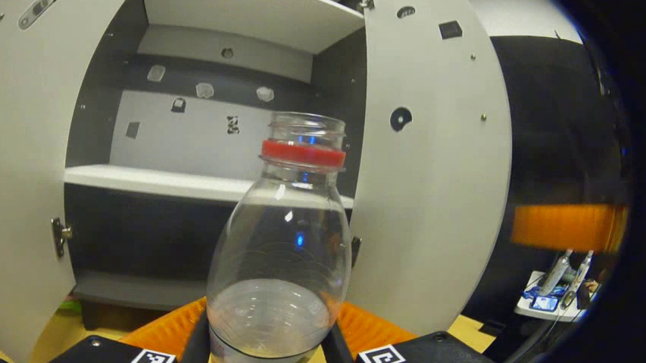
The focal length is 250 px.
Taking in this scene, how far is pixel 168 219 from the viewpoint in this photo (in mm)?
472

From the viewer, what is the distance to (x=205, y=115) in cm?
51.5

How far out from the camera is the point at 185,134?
497 millimetres

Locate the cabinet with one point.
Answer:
(207, 131)

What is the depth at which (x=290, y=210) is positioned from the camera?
0.273 feet

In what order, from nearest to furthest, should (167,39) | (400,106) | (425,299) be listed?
(425,299), (400,106), (167,39)

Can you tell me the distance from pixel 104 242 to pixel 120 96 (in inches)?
15.19

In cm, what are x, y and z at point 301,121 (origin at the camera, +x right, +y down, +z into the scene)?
(-0.7, -2.4, 8.3)

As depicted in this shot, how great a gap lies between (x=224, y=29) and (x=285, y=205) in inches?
25.99

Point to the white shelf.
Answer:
(176,181)

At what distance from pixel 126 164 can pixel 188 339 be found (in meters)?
0.547

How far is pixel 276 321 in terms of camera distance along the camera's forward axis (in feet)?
0.273

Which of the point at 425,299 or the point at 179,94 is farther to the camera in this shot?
the point at 179,94

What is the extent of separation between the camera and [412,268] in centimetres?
29.9

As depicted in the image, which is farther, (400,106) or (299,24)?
(299,24)

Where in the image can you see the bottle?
(279, 259)

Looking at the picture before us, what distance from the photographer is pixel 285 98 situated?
0.618 meters

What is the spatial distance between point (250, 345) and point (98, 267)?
1.290ft

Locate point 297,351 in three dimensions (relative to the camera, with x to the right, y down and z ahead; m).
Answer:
(-0.006, 0.091, 0.088)

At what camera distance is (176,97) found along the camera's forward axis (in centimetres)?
46.9
